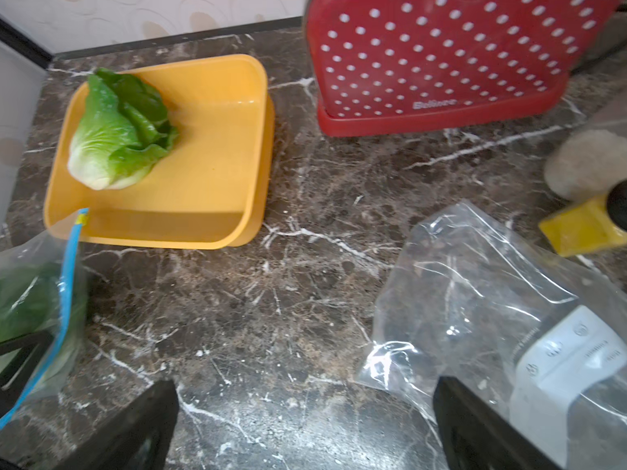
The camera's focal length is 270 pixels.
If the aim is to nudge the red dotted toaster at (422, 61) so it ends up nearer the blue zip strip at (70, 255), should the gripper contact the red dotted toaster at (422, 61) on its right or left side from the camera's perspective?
right
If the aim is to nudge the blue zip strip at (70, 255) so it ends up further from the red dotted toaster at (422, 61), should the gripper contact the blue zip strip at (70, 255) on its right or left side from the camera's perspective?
right
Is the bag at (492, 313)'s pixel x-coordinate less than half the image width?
no
